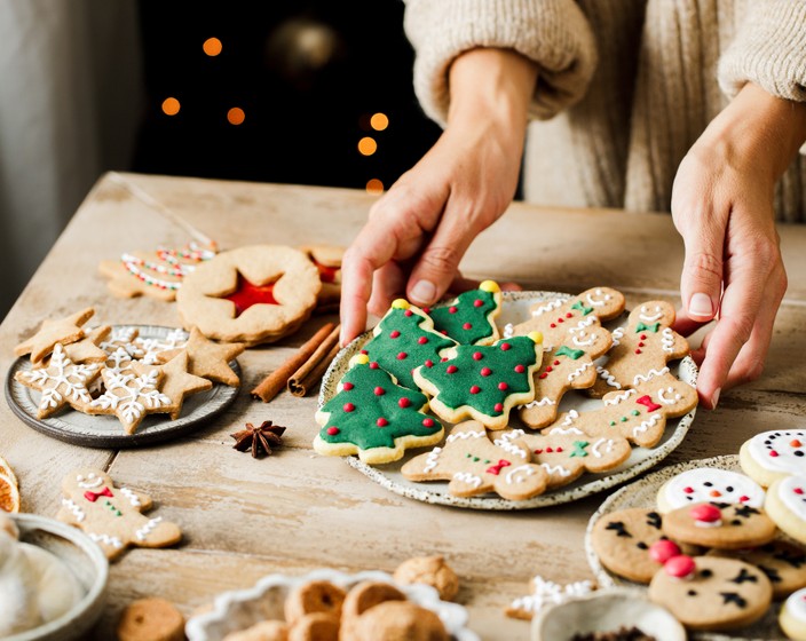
### The green christmas tree cookie @ (483, 380) — how wide is it in reality? Tell me briefly.
Just about 8.1 centimetres.

### Work out whether the white bowl @ (281, 587) or the ceramic plate @ (570, 402) is the more distant one. Answer in a sentence.
The ceramic plate sits farther back.

### Determine the length of the plate of cookies @ (510, 397). Answer in a sentence.
My estimate is 25.8 centimetres.

### Find the real distance, not the image one, between the green christmas tree cookie @ (483, 380) and the ceramic plate @ (570, 402). Tell me briefly.
Around 7.0 centimetres.

### camera to the green christmas tree cookie @ (483, 380) distance pls
Tell me briefly.
Estimated at 96.5 centimetres.

